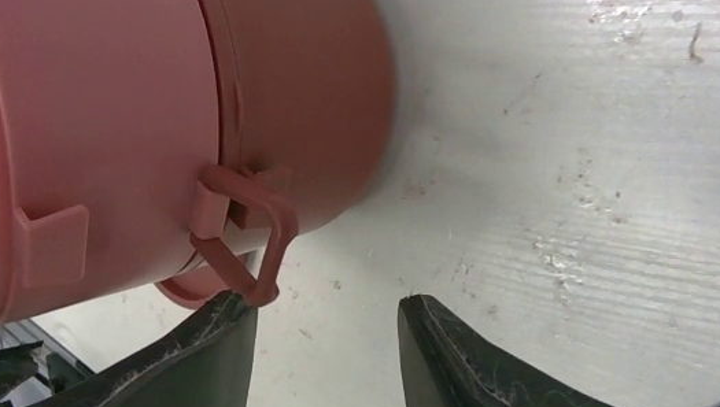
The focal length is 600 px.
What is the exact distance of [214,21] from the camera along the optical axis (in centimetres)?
18.5

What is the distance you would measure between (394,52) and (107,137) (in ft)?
0.457

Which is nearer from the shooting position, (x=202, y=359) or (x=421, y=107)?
(x=202, y=359)

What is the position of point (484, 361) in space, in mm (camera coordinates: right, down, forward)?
(20, 25, 96)

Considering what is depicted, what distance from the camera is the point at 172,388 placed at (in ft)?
0.272

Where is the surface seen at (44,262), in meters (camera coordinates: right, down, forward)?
(-0.086, 0.016, 0.158)

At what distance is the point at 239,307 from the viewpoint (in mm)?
129

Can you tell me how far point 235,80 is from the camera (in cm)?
19.0

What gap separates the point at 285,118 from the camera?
211mm

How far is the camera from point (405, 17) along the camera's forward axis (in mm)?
255

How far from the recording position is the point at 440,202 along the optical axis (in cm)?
25.9

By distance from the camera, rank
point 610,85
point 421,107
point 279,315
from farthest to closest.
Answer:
point 279,315
point 421,107
point 610,85

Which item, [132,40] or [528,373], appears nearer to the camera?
[528,373]

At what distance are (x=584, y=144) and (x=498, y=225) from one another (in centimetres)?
4.8

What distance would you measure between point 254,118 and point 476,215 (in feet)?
0.335

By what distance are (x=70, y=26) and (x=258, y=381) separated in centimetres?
28.2

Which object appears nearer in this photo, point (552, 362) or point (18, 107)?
point (18, 107)

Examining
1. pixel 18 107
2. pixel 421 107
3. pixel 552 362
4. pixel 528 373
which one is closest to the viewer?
pixel 528 373

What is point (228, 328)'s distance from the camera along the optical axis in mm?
113

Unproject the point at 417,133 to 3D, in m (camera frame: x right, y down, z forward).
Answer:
(0.025, -0.030, 0.261)

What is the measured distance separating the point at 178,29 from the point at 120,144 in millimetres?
39

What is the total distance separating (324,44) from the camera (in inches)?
8.83

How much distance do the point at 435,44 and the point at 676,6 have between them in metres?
0.089
